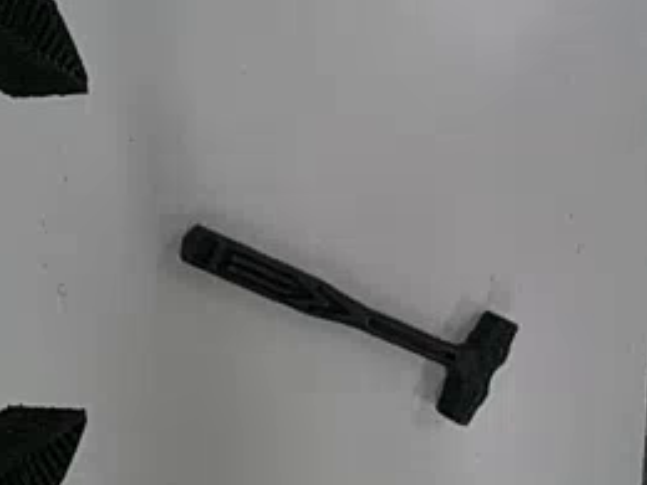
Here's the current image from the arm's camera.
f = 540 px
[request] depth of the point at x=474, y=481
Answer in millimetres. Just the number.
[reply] 368
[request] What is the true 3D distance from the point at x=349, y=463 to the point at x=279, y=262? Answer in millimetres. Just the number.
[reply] 142
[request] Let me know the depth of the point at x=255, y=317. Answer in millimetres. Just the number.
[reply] 294
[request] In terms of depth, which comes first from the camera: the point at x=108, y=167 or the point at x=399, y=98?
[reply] point at x=108, y=167
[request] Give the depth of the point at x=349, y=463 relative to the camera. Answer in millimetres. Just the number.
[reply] 332
